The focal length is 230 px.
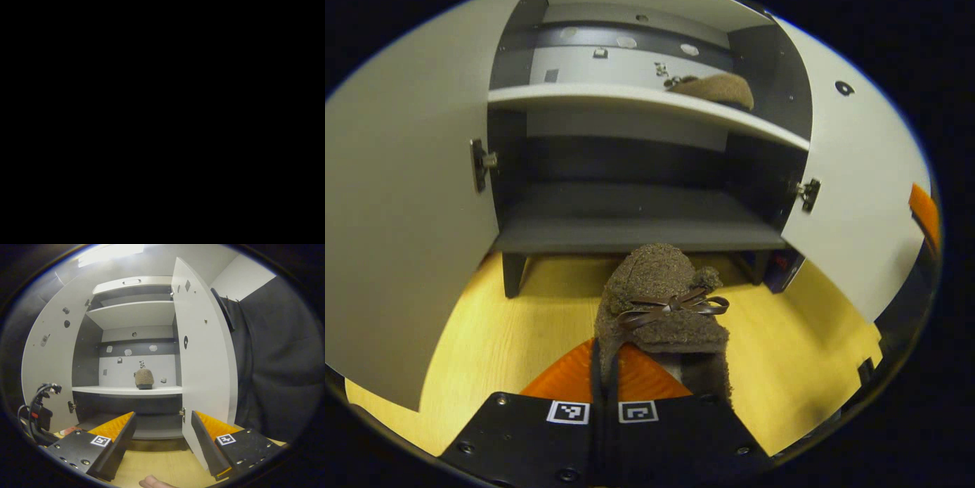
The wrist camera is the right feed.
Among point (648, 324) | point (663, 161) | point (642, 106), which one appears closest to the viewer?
point (648, 324)

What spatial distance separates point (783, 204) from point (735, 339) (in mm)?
304

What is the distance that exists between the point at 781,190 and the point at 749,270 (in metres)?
0.24

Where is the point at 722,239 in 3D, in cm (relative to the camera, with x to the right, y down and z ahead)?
(12.5, -0.9, 37.3)

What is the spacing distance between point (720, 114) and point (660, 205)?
245 millimetres

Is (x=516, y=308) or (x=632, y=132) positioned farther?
(x=632, y=132)

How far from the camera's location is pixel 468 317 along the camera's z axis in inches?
10.83

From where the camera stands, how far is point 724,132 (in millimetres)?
486

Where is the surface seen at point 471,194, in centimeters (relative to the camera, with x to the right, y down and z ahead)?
(-17.0, -5.7, 16.2)

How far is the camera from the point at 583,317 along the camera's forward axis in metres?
0.34

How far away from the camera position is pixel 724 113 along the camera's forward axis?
219 millimetres

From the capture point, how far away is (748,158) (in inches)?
17.92

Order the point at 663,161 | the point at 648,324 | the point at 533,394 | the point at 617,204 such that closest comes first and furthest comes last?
the point at 533,394 < the point at 648,324 < the point at 617,204 < the point at 663,161

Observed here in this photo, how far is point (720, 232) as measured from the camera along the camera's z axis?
0.39m

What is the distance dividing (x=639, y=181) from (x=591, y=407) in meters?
0.53

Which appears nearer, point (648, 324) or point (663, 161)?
point (648, 324)

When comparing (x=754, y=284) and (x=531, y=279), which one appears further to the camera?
(x=754, y=284)

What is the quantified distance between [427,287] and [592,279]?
328 mm

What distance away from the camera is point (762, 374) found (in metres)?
0.31

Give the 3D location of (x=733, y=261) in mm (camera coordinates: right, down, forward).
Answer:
(227, 51, 576)

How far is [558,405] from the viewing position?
0.06 metres

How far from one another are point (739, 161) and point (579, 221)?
412mm

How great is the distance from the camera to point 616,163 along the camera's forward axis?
0.48 metres
